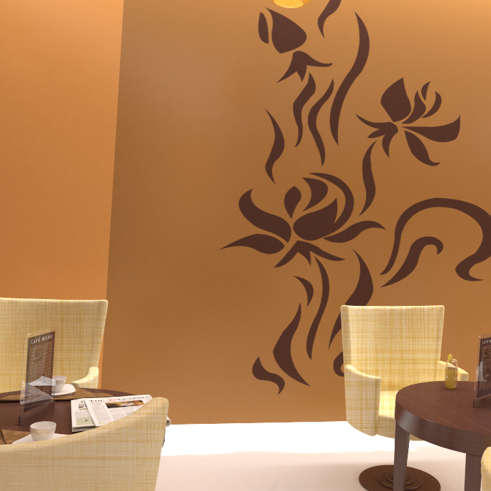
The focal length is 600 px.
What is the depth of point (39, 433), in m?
1.97
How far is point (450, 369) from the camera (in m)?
3.08
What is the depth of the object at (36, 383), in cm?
230.2
